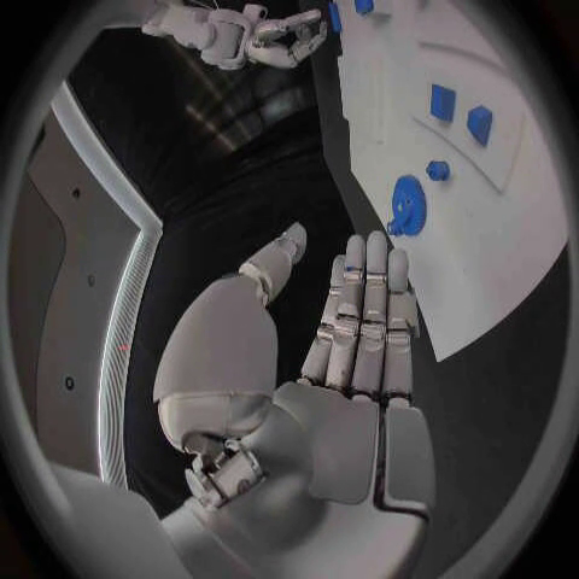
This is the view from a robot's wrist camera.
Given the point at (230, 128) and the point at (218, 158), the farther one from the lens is the point at (218, 158).
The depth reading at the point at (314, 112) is 84 cm.
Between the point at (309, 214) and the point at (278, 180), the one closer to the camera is the point at (309, 214).
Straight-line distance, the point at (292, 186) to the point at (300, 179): 8 cm.
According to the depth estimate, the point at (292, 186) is 100 cm from the camera.
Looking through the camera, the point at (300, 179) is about 100 cm away.
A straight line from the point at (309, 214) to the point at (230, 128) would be 77 cm long.
